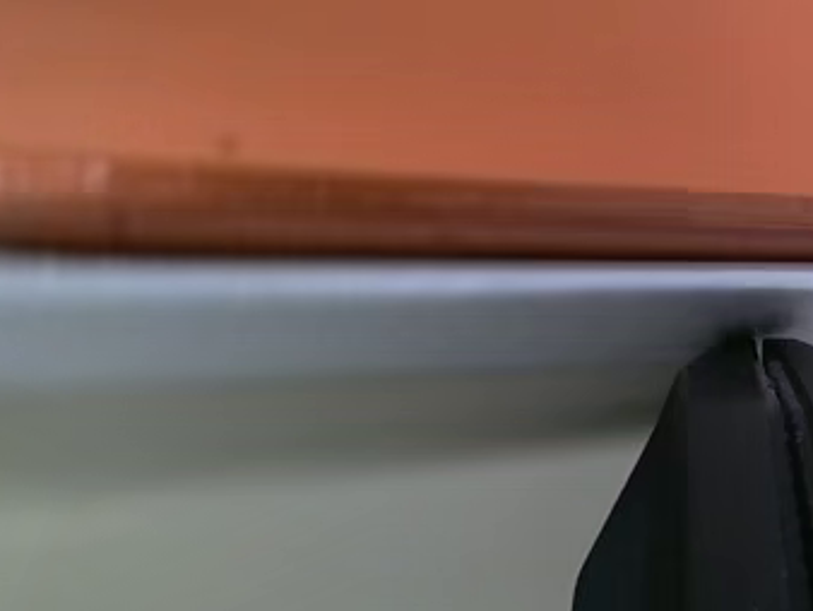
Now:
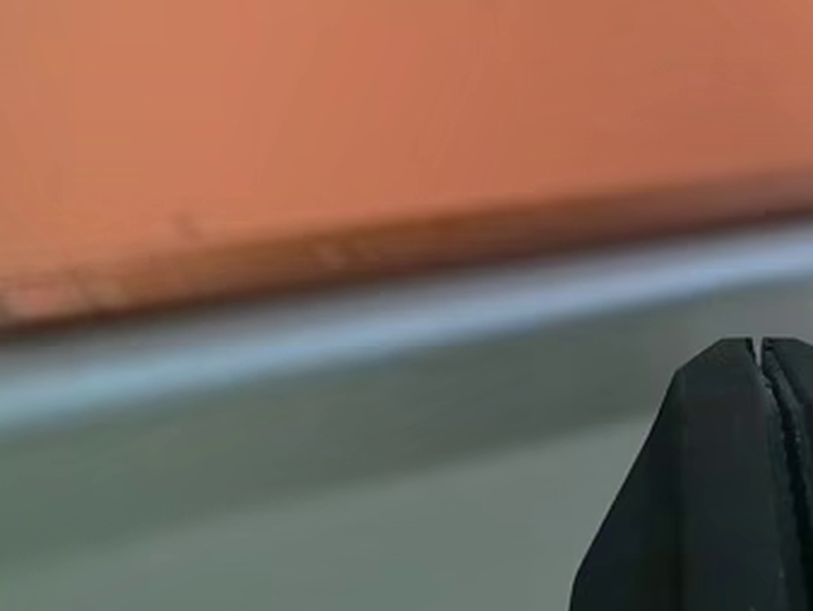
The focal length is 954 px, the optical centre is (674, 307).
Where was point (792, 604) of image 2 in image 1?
on the gripper
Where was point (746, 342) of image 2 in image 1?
on the gripper
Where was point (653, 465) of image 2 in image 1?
on the gripper
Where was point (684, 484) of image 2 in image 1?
on the gripper
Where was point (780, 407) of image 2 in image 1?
on the gripper
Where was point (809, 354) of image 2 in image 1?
on the gripper
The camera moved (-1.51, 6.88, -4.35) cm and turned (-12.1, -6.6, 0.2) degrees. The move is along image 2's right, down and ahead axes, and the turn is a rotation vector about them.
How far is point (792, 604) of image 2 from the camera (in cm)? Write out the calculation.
Match in image 1: it moves with the camera, so can't triangulate
Estimated depth: about 6.1 cm
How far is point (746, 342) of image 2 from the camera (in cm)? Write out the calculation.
Match in image 1: it moves with the camera, so can't triangulate
Estimated depth: about 8.5 cm
